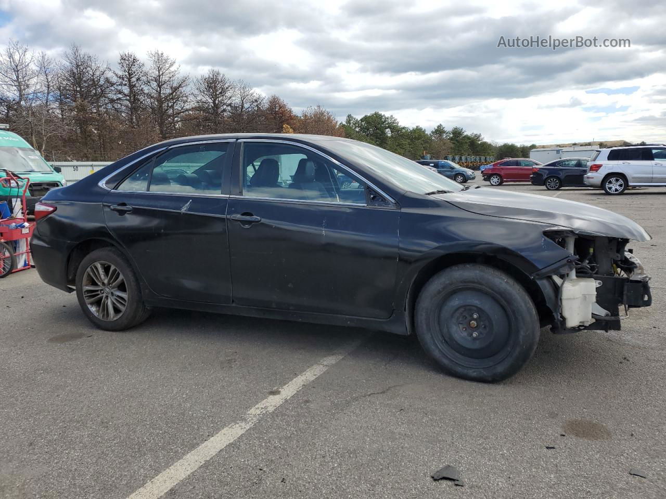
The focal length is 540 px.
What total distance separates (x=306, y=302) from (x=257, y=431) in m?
1.17

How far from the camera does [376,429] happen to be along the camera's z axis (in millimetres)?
2986

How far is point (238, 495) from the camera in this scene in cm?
244

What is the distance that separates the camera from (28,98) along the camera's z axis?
106ft

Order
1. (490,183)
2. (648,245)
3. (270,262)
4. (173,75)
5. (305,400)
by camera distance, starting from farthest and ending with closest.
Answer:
(173,75) > (490,183) > (648,245) > (270,262) > (305,400)

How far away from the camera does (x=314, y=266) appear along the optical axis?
3867mm

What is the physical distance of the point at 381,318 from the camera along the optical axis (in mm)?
3771

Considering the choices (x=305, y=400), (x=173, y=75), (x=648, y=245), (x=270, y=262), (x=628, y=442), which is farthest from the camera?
(x=173, y=75)

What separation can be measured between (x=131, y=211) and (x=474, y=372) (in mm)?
3022

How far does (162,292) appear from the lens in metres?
4.51

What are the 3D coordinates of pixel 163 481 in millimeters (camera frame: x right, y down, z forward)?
(-807, 1105, 2561)

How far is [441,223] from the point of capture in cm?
357

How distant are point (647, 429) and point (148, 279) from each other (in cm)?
371

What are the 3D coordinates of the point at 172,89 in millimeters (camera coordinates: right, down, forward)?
(-14986, -14937, 50156)

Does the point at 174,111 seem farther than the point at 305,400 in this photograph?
Yes

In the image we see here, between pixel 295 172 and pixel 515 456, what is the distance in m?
2.48

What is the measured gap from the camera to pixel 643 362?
3.85 m

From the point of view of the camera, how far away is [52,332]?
4848mm

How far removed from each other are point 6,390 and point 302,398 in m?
2.02

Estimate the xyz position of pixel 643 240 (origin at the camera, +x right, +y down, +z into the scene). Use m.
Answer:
(2.09, -0.06, 3.61)

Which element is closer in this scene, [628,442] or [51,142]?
[628,442]

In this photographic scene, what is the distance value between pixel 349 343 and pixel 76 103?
141 feet

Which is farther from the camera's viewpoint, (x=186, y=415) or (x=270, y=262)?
(x=270, y=262)
